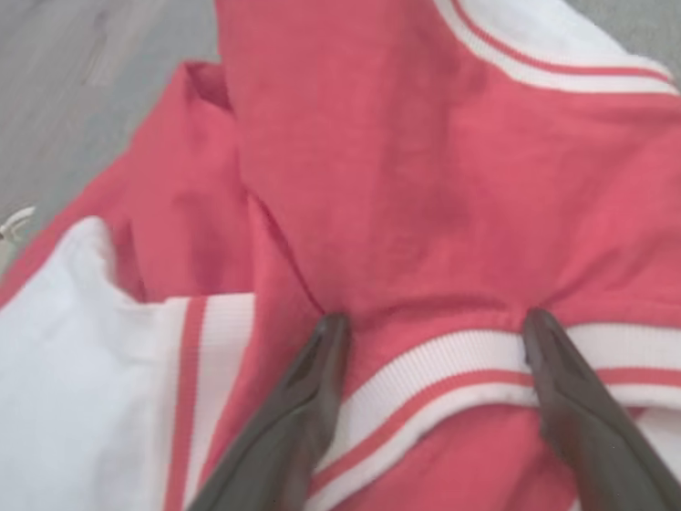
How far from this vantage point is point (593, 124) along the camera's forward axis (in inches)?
4.14

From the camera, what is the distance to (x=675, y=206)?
0.291ft

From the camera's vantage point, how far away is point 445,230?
0.105m

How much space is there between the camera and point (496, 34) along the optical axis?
126 millimetres

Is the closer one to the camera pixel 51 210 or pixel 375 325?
pixel 375 325

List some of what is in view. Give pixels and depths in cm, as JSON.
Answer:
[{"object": "garment", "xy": [442, 184], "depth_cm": 10.8}]

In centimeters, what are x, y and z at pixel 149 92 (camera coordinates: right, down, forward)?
(-7.2, -6.3, 19.4)

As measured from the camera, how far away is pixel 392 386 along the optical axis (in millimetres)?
95

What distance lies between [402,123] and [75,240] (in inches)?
3.80

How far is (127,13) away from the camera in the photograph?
89.2cm

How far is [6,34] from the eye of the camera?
0.942 m

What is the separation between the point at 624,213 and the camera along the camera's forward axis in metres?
0.093

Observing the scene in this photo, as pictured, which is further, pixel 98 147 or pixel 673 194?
pixel 98 147

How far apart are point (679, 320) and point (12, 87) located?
1040 millimetres

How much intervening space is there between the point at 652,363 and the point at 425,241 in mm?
55

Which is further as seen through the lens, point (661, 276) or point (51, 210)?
point (51, 210)

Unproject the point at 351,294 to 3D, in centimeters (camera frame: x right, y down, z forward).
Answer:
(0.3, 0.9, 10.3)
